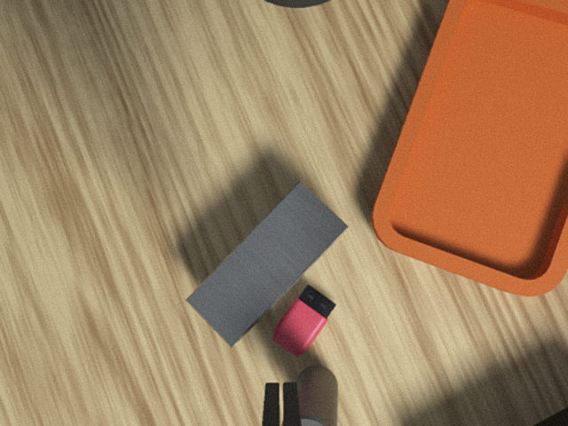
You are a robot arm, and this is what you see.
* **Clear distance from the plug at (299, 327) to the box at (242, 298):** 0.5 cm
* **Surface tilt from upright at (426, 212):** 90 degrees
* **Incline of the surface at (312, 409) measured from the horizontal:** 90 degrees
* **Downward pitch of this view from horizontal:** 82 degrees
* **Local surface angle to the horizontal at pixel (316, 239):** 0 degrees
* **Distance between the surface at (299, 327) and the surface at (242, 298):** 4.1 cm
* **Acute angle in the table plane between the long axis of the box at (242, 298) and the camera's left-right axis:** 46 degrees
